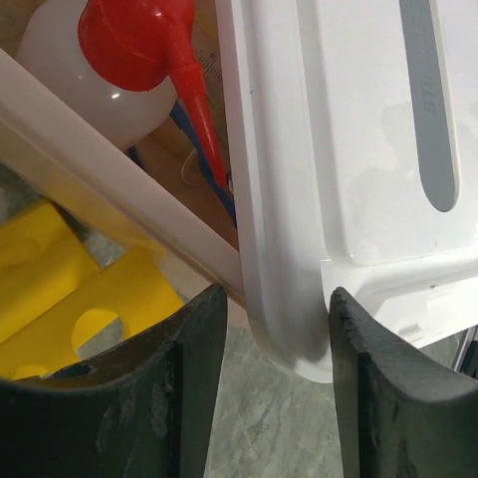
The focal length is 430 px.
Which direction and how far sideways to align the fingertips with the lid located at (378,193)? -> right by 4.0 centimetres
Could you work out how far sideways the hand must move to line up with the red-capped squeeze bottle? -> left by 6.1 centimetres
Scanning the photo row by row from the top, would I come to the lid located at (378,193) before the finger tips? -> yes
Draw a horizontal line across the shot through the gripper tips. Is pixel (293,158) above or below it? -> above
